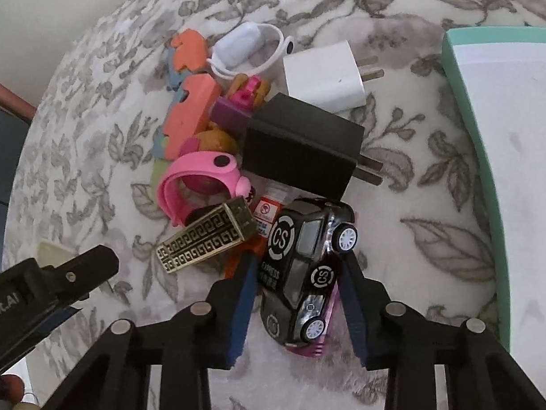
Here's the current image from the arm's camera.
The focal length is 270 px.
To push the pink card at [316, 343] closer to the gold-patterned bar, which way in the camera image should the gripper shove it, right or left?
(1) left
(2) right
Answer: (1)
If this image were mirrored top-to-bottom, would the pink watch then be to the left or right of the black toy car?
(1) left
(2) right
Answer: (1)
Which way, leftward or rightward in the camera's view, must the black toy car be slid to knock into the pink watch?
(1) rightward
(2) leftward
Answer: (2)
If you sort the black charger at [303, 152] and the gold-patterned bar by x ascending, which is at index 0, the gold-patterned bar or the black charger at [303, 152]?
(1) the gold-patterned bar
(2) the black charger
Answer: (1)
